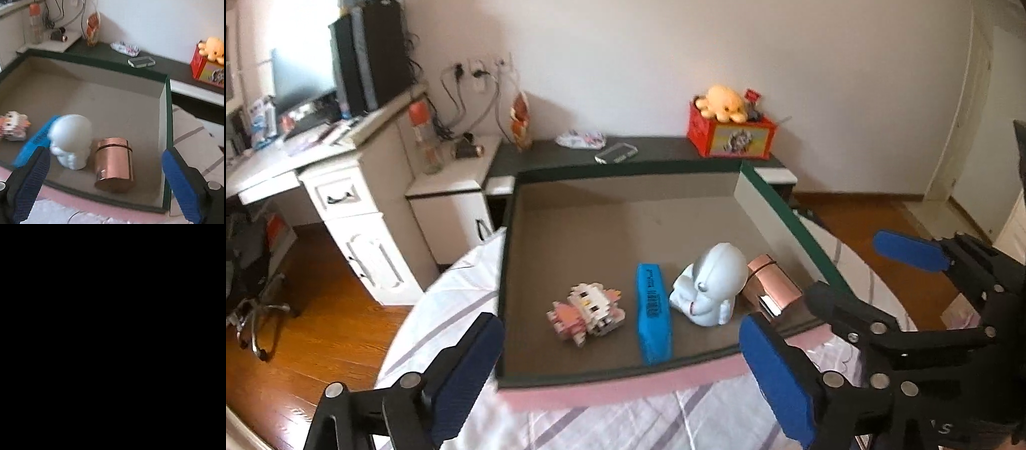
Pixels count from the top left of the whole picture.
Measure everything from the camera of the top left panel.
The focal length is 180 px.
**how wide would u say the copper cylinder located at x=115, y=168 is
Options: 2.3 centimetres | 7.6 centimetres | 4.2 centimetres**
4.2 centimetres

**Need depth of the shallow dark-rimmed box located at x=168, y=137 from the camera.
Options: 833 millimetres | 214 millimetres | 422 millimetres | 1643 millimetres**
214 millimetres

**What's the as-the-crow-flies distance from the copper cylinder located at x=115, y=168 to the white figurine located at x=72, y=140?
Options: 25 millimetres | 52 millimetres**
52 millimetres

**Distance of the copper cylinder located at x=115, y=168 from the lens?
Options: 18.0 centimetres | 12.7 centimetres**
18.0 centimetres

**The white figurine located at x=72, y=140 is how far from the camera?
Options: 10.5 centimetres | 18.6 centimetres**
18.6 centimetres

